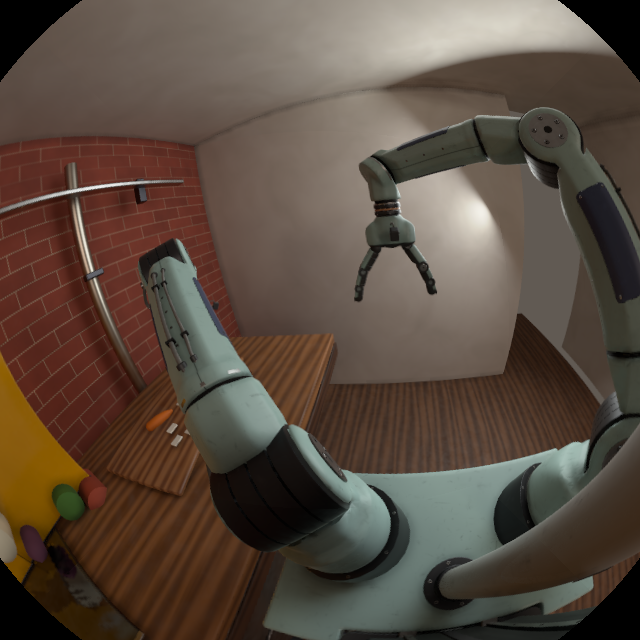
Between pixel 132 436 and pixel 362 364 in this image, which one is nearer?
pixel 132 436

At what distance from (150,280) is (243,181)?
154.8 cm

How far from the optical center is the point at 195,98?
2.527 feet

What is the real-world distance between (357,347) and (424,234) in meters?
1.011

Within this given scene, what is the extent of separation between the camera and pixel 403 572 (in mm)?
188

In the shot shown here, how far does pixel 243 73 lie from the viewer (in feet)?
2.250

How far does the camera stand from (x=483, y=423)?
1.357 metres

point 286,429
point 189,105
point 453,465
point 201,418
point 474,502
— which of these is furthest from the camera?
point 453,465

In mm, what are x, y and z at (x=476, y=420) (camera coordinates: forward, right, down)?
(1404, 1154, 741)

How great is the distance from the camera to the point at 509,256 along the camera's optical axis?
1.308 meters

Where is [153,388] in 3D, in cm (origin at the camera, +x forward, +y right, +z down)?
(93.0, -79.9, 32.9)

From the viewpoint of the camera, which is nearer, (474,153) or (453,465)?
(474,153)

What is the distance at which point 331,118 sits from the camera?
1.185 metres

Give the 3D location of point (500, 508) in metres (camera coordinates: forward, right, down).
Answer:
(0.216, 0.283, 0.295)

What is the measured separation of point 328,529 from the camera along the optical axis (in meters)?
0.181

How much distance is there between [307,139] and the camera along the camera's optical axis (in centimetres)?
128.5

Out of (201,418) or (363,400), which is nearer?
(201,418)

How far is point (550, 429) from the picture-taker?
1.046 metres

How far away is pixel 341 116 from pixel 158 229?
1388 millimetres

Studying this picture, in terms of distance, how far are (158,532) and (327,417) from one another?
1551 millimetres

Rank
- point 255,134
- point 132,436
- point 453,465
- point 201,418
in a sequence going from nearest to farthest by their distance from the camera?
point 201,418 < point 132,436 < point 453,465 < point 255,134

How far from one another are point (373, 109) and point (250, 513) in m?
1.835

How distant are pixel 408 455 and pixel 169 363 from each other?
1.564 meters
